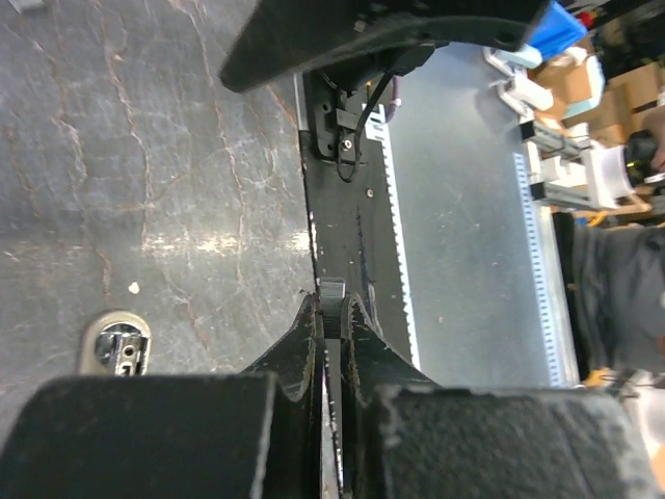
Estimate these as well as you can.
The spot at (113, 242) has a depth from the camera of 257 mm.
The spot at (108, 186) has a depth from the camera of 260 mm.
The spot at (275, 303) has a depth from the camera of 332 mm.
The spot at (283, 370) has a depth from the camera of 80 mm.
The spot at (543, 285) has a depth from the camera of 701 mm.
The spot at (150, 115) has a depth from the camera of 285 mm.
